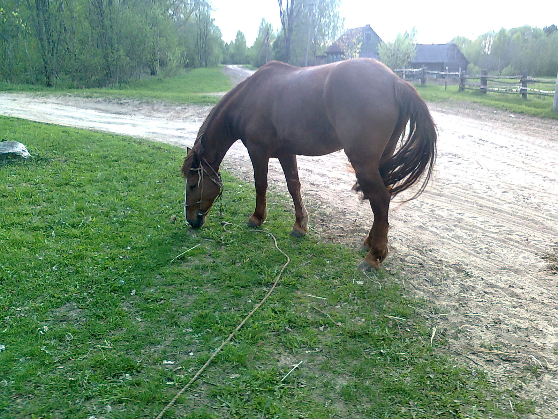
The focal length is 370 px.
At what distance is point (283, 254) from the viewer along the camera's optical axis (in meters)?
4.09

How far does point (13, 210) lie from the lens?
4.92 m

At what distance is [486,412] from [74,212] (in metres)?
4.99

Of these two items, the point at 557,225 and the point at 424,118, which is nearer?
the point at 424,118

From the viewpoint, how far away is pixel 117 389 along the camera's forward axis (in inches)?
92.7

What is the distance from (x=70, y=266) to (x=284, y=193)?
3.28m

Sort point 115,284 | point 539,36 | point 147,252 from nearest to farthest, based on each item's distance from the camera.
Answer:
point 115,284
point 147,252
point 539,36

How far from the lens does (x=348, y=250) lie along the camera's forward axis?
4.17 m

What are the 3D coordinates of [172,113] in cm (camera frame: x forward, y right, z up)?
(1375, -395, 356)

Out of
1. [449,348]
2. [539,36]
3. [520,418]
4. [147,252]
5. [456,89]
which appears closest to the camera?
[520,418]

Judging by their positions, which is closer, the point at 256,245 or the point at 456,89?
the point at 256,245

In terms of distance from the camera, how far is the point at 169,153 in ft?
26.7

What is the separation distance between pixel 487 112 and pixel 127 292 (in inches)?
511

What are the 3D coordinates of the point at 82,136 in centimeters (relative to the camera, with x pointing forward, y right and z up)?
(893, -475, 176)

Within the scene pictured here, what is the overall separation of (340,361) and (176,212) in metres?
3.33

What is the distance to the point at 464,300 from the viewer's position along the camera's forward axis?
3.30 m

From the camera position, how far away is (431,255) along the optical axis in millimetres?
4059

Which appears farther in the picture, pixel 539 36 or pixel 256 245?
pixel 539 36

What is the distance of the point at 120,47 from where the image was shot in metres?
23.7

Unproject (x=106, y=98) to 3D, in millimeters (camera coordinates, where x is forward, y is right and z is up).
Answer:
(16250, -7582, 4853)

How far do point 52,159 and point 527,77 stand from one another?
55.1 ft

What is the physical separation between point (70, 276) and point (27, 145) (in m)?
5.79

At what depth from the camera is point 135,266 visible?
380 centimetres
